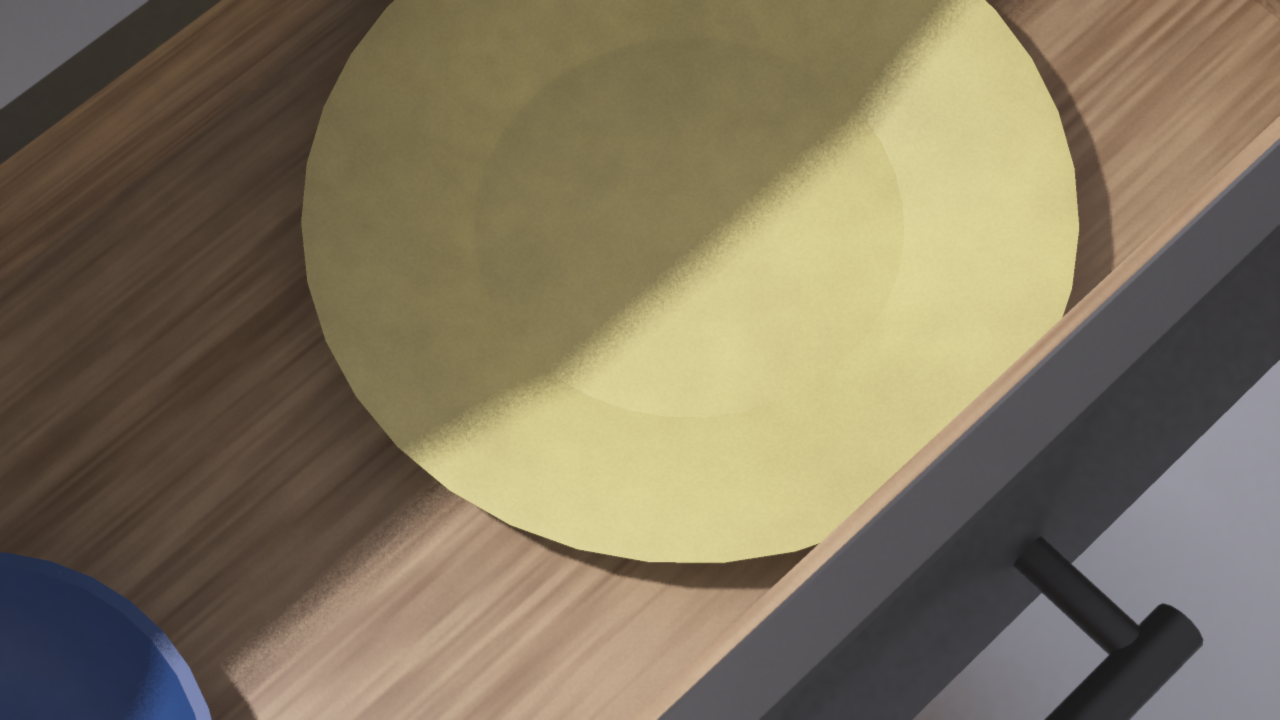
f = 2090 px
The estimated depth of the spot at pixel column 425, row 198 from the camera is 504 mm.
In the real scene, the spot at pixel column 113, row 153 and the plate located at column 683, row 253 are separated by 140 mm, point to point.
Looking through the camera, the plate located at column 683, row 253 is about 502 mm away.
The estimated distance from the spot at pixel column 425, row 198 to the spot at pixel column 980, row 454 is 205 mm.
As far as I can tell, the spot at pixel column 1098, row 265 is 504 mm from the camera.
The camera's distance to the spot at pixel column 980, row 454 comes out to 337 mm.
From the spot at pixel column 1191, row 54 to the spot at pixel column 459, row 449 it is 213 mm.
